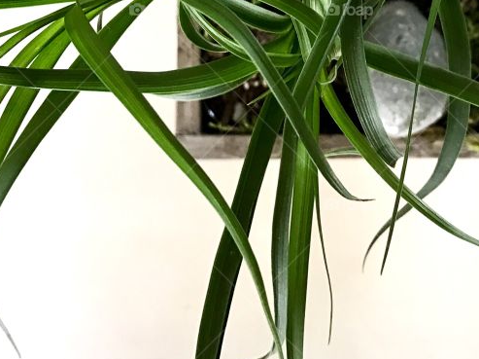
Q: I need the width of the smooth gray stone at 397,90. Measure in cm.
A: 3.5 cm
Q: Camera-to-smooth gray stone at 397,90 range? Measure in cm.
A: 57.2 cm
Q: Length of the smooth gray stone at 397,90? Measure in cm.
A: 6.0 cm
